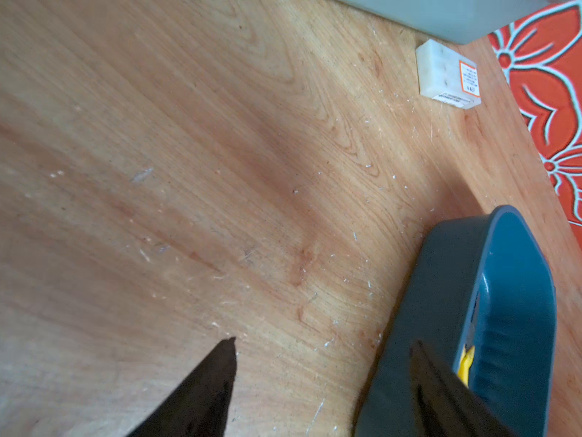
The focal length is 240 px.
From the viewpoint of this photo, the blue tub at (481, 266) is 0.18 m away.
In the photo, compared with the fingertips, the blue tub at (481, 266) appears higher.
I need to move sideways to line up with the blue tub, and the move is 0.12 m to the right.
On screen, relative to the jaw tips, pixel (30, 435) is lower.
